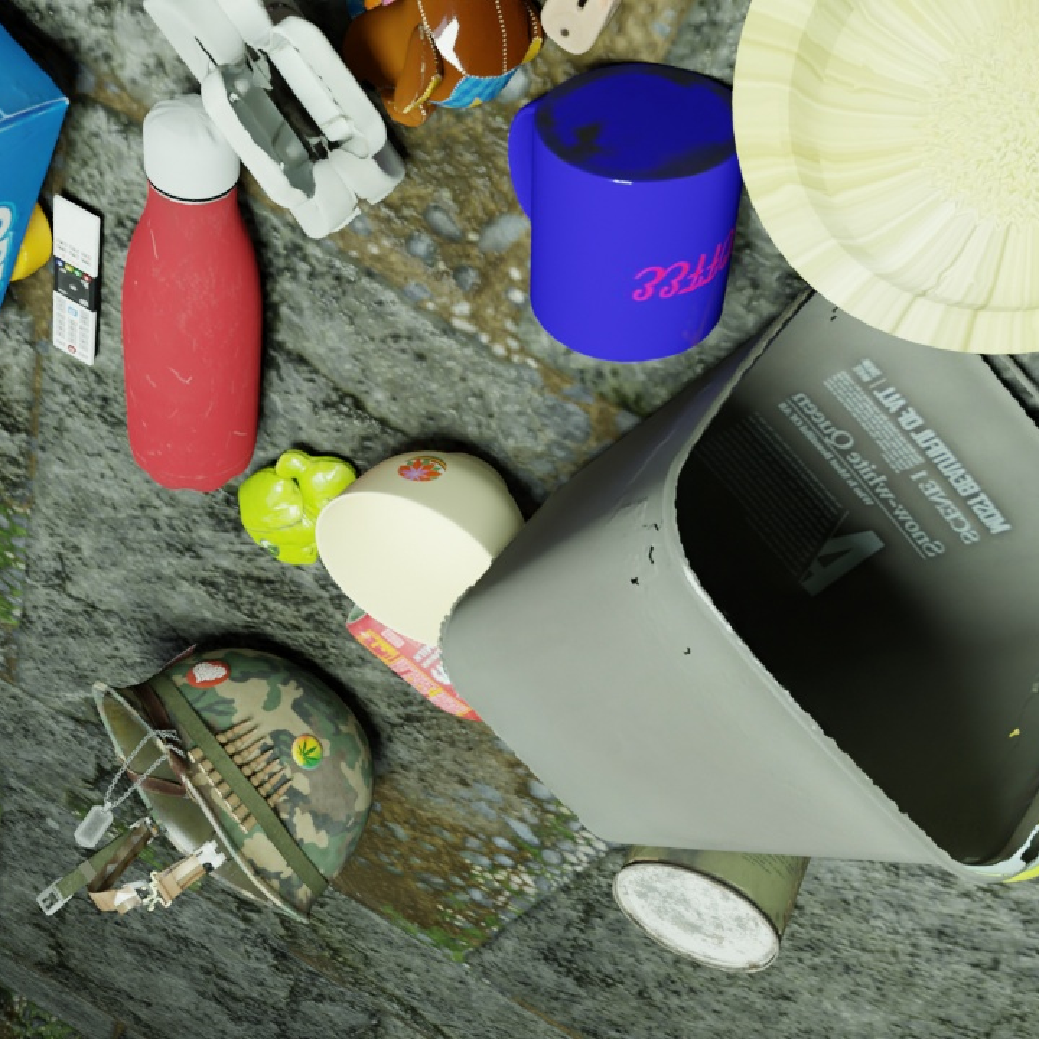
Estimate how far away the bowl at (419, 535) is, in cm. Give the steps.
Edges: (478, 457), (365, 613)
Real size across the view ≈ 10.5 cm
Size in the image = √((478 − 365)² + (613 − 457)²) = 193 px
Focal length ≈ 1320 px
Depth = focal length × real size ÷ size in the image = 1320 × 10.5 ÷ 193 = 71.8 cm
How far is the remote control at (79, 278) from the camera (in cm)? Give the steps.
Edges: (77, 202), (77, 359)
Real size across the view ≈ 9.1 cm
Size in the image = 359 − 202 = 157 px
Depth = focal length × real size ÷ size in the image = 1320 × 9.1 ÷ 157 = 76.5 cm
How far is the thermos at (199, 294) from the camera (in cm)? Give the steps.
Edges: (191, 94), (191, 490)
Real size across the view ≈ 20.4 cm
Size in the image = 490 − 94 = 396 px
Depth = focal length × real size ÷ size in the image = 1320 × 20.4 ÷ 396 = 68.0 cm
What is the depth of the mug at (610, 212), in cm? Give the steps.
Edges: (623, 63), (623, 362)
Real size across the view ≈ 11.9 cm
Size in the image = 362 − 63 = 299 px
Depth = focal length × real size ÷ size in the image = 1320 × 11.9 ÷ 299 = 52.5 cm
